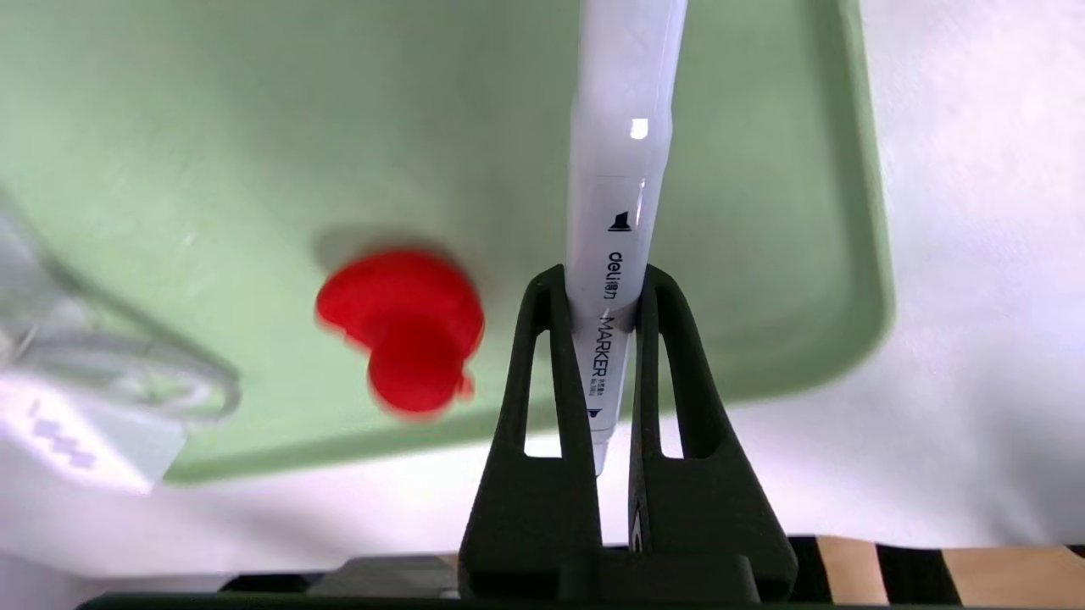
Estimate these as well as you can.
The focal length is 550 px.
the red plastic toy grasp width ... 36 millimetres
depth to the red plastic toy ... 159 millimetres
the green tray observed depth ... 159 millimetres
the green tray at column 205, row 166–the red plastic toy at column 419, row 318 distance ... 77 millimetres
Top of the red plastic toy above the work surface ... 42 millimetres
